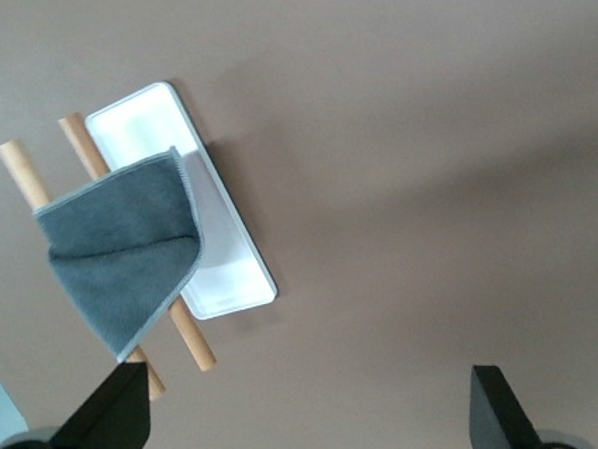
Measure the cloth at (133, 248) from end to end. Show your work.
Real span ≈ 11.7 cm
Opposite edges: (99, 179), (164, 308)
Apparent span = sqrt((164 - 99)^2 + (308 - 179)^2) = 144 px
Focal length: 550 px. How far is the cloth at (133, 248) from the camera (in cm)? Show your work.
Depth = focal length * real span / apparent span = 550 * 11.7 / 144 = 44.7 cm
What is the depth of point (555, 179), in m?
0.438
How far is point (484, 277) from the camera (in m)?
0.485
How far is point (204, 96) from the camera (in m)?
0.498
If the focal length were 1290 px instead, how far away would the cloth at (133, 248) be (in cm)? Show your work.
Depth = focal length * real span / apparent span = 1290 * 11.7 / 144 = 104.8 cm
